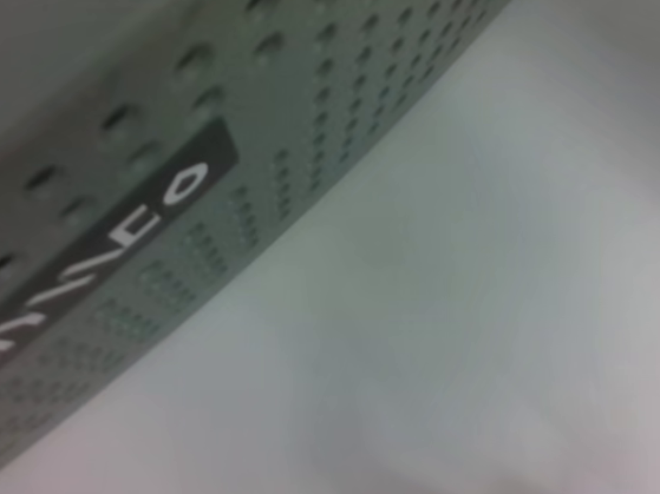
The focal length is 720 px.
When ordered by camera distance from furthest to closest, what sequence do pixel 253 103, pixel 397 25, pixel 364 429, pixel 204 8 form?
pixel 364 429 → pixel 397 25 → pixel 253 103 → pixel 204 8

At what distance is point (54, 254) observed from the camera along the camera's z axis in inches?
3.51

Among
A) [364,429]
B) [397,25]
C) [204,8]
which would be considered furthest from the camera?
[364,429]

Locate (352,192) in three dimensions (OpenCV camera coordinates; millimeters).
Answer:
(7, -16, 213)

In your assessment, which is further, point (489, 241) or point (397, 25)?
point (489, 241)

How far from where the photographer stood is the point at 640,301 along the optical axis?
0.698 ft

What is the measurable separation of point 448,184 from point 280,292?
0.060 m

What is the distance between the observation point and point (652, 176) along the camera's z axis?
0.724 feet

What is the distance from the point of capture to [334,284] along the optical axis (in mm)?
207

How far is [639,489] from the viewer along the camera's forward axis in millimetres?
202

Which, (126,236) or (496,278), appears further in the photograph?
(496,278)

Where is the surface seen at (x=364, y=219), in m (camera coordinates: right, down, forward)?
(0.010, -0.008, 0.212)

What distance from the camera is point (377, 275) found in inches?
8.22

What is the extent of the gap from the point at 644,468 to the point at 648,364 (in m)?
0.029

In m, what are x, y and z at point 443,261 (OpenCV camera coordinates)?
(0.033, 0.004, 0.211)

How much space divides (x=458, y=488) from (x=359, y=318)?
54mm

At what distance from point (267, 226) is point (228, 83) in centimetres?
8.5

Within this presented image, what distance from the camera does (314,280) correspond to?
8.17 inches

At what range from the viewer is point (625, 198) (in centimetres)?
21.9

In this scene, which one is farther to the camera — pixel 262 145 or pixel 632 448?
pixel 632 448

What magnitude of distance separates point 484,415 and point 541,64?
4.25 inches

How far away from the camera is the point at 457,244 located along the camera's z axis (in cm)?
21.3

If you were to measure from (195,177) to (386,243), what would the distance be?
0.112 metres
